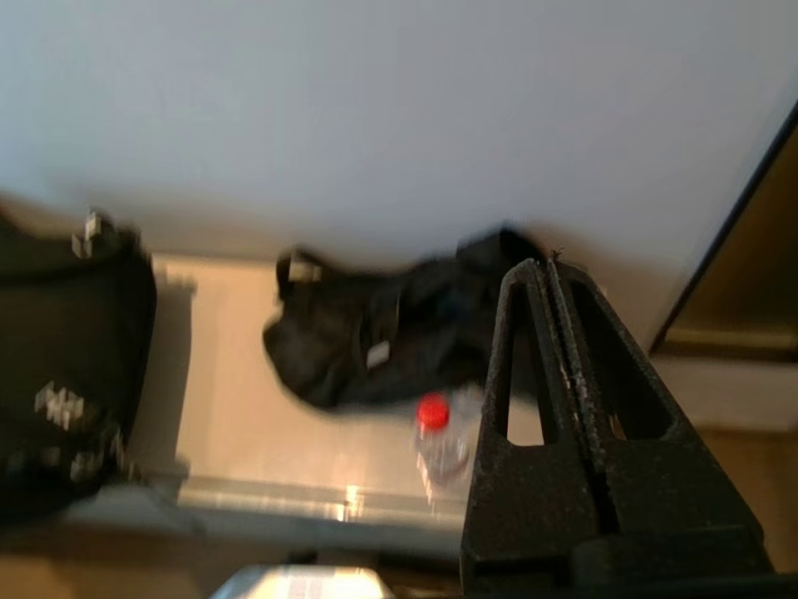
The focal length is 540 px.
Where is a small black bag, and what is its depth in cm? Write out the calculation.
Location: (46, 300)
Opposite edges: (46, 239), (46, 514)
Apparent span = 514 - 239 = 275 px
True span ~ 32.2 cm
Distance from the camera = focal length * true span / apparent span = 540 * 32.2 / 275 = 63.2 cm
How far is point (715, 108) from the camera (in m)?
0.541
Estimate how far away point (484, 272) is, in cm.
68.4
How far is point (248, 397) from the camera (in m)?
0.739
